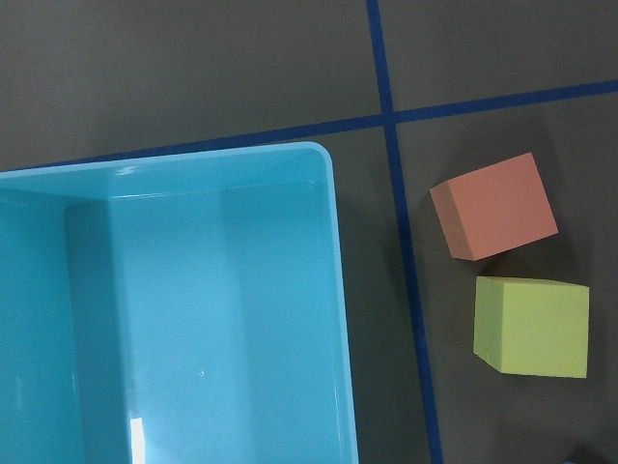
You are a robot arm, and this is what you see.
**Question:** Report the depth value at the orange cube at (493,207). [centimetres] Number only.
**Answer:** 31.7

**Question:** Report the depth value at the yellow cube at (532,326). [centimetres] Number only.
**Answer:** 31.5

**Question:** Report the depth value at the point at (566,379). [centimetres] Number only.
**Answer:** 36.9

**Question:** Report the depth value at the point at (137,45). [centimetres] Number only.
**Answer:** 38.4

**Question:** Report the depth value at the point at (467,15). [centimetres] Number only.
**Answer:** 37.5

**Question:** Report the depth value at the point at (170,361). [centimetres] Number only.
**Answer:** 37.7

